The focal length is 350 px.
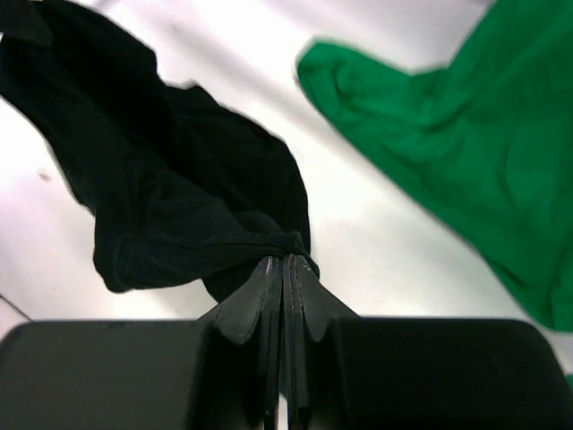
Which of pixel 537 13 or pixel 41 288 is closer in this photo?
pixel 537 13

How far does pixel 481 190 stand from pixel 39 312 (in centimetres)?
53.5

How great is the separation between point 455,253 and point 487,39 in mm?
243

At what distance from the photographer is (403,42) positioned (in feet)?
1.617

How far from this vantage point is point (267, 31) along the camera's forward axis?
0.501m

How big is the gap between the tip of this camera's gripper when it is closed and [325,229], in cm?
28.7

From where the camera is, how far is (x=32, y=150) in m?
0.463

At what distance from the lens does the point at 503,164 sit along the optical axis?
0.392m

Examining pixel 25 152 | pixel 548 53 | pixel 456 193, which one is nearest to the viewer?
pixel 548 53

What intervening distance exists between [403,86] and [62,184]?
1.494 ft

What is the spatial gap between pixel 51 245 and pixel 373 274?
0.396 meters

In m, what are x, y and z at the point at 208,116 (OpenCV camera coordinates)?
(-0.090, -0.115, 0.422)

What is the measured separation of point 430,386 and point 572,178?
417mm

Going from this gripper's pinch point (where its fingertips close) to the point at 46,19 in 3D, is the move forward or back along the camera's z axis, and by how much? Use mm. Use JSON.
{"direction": "forward", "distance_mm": 91}

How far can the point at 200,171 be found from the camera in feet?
1.236

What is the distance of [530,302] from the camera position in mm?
395

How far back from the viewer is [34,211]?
44.3 cm

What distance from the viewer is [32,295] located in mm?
418

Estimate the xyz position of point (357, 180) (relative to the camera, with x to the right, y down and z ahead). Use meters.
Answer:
(0.094, -0.042, 0.446)

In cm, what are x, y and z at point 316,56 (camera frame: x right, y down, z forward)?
(4.3, -20.5, 46.0)

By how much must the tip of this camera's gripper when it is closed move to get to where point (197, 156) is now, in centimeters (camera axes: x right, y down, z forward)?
(-9.3, -8.3, 23.3)

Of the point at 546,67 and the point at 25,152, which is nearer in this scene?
the point at 546,67

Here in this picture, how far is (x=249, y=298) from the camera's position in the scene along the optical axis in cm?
9.3

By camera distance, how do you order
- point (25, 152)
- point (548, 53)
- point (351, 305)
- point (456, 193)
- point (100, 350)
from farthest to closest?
1. point (25, 152)
2. point (456, 193)
3. point (548, 53)
4. point (351, 305)
5. point (100, 350)

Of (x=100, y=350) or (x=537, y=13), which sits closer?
(x=100, y=350)

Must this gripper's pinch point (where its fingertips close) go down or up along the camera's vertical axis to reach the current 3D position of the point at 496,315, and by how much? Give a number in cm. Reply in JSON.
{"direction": "down", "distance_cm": 9.7}

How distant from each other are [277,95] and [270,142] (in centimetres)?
9.1
